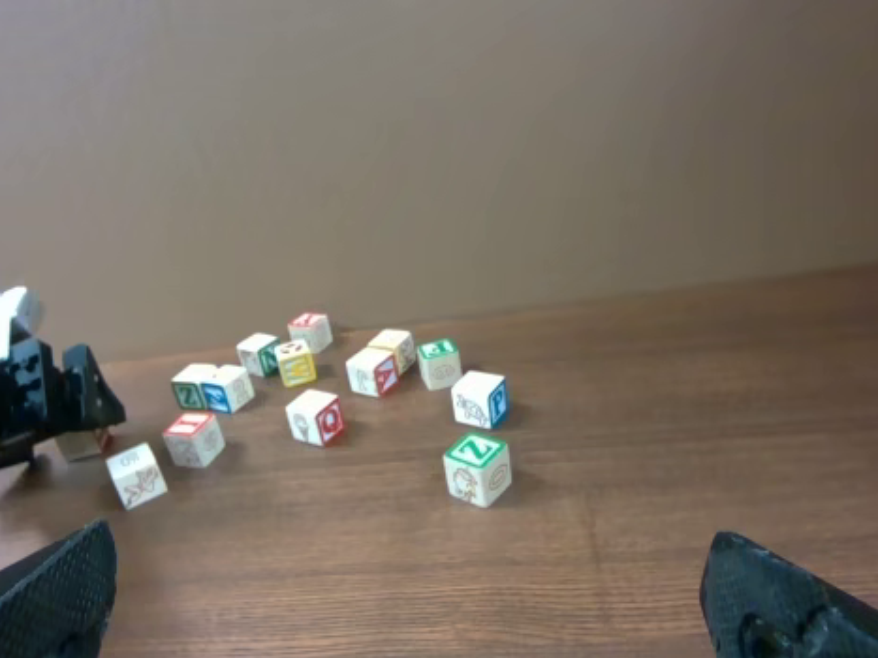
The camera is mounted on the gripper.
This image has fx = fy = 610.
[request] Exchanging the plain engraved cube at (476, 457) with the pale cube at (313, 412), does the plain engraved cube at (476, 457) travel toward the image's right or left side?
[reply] left
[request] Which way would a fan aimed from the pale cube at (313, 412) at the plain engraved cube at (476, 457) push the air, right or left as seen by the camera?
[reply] right
